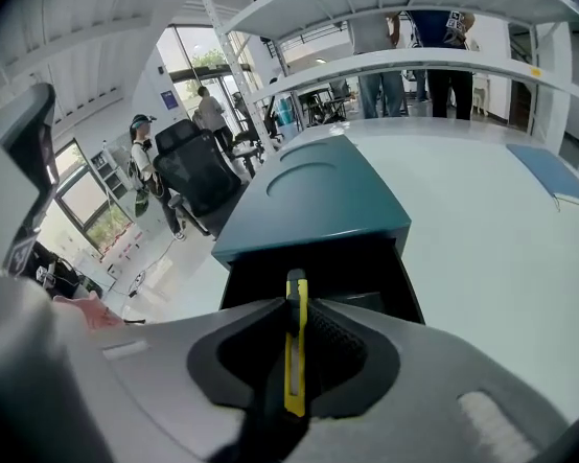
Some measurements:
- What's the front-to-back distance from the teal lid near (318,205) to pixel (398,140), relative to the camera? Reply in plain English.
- Pixel (398,140) is farther by 19.3 centimeters.
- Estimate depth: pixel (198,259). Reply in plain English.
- It's about 163.6 centimeters away.
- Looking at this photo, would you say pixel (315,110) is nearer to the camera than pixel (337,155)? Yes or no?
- No
